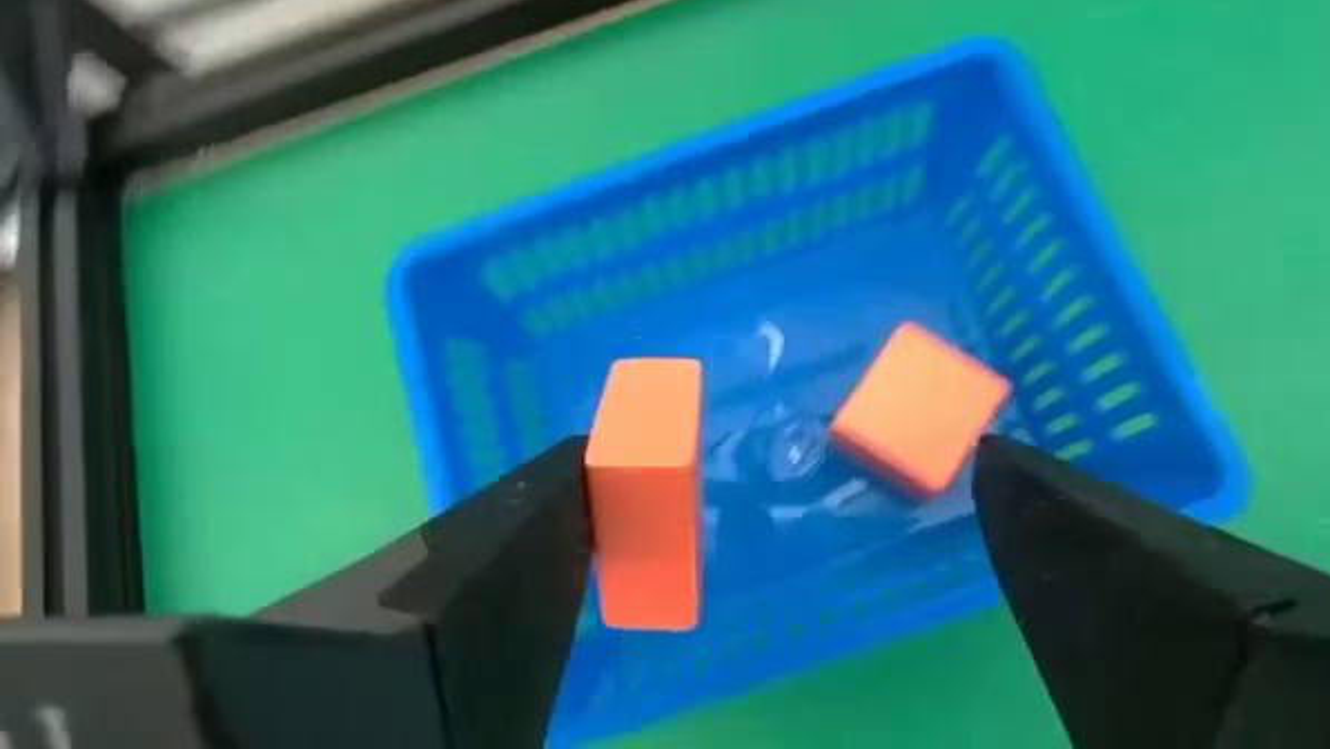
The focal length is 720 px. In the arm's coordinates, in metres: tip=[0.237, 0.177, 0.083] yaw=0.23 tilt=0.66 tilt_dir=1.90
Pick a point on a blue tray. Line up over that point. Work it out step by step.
Blue tray: pixel (883, 206)
Spot straight below the gripper: (784, 525)
Error right in the picture ≈ 0.030 m
Error up in the picture ≈ 0.086 m
Picture right, in the arm's axes = (cos(yaw), sin(yaw)) = (cos(0.23), sin(0.23)) = (0.974, 0.228)
Picture up, in the arm's axes = (-sin(yaw), cos(yaw)) = (-0.228, 0.974)
Move = error right · picture right + error up · picture up = 0.030 · (0.974, 0.228) + 0.086 · (-0.228, 0.974) = (0.010, 0.091) m
Target = tip + move = (0.237, 0.177) + (0.010, 0.091) = (0.247, 0.268) m
Distance to move = √(0.010² + 0.091²) = 0.092 m
Lined up before the move (within 0.02 m)? 0.092 ≥ 0.02, so no
